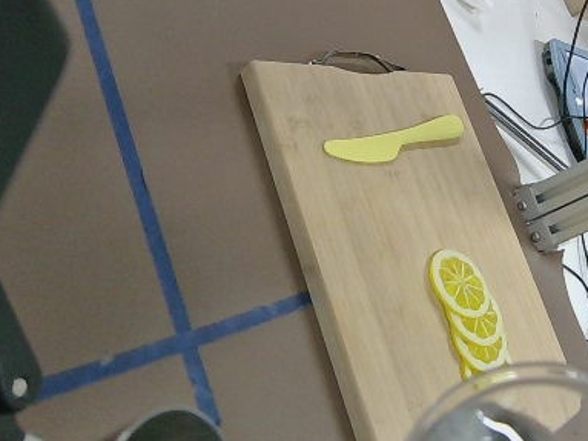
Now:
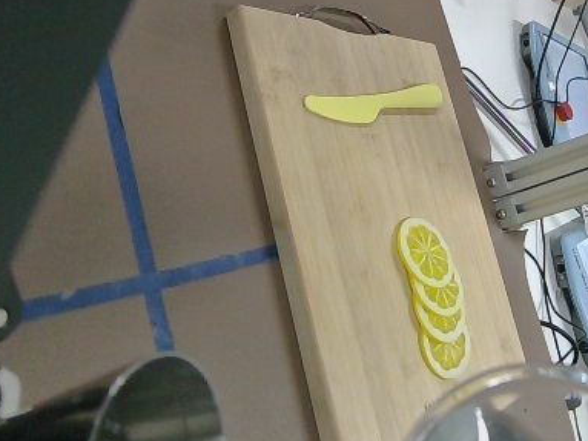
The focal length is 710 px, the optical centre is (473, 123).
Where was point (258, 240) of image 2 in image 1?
[290, 288]
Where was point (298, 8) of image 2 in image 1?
[310, 56]
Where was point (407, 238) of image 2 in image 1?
[440, 271]
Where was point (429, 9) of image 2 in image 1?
[443, 41]
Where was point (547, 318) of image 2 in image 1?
out of view
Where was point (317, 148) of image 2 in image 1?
[340, 191]
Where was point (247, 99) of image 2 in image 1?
[268, 150]
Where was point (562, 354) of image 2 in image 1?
out of view
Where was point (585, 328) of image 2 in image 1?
out of view
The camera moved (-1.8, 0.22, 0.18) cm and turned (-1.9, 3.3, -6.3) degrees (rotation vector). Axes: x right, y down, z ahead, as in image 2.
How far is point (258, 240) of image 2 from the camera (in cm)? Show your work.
Same point in image 1: (290, 288)
Lens distortion: small
With the camera's turn undone = (290, 288) rotated by (1.9, -3.3, 6.3) degrees = (231, 243)
Disparity in x = 231 − 258 = -27 px
Pixels from centre = 231 − 473 = -242 px
Depth = (focal length × move right − pixels from centre × move ahead) ÷ disparity = (710 × (-1.8) − (-242) × 0.18) ÷ (-27) = (-1278 − (-43.56)) ÷ (-27) = -1234.44 ÷ (-27) = 45.7 cm
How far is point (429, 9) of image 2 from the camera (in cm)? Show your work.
Same point in image 1: (443, 41)
Lens distortion: small
With the camera's turn undone = (443, 41) rotated by (1.9, -3.3, 6.3) degrees = (412, 12)
Disparity in x = 412 − 429 = -17 px
Pixels from centre = 412 − 473 = -61 px
Depth = (focal length × move right − pixels from centre × move ahead) ÷ disparity = (710 × (-1.8) − (-61) × 0.18) ÷ (-17) = (-1278 − (-10.98)) ÷ (-17) = -1267.02 ÷ (-17) = 74.5 cm
